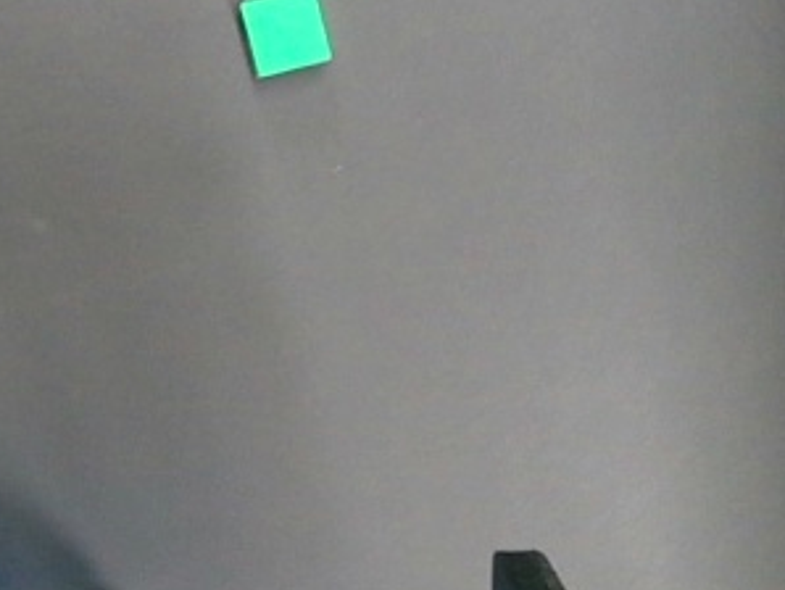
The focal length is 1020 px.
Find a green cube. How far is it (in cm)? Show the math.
Location: (285, 25)
Edges: (246, 39), (323, 19)
Apparent size = √((323 − 246)² + (39 − 19)²) = 80 px
Real size ≈ 3.7 cm
Distance from the camera = focal length × real size ÷ apparent size = 1020 × 3.7 ÷ 80 = 47.2 cm
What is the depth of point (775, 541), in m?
0.578
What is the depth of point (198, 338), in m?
0.561
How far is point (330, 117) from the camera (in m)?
0.515
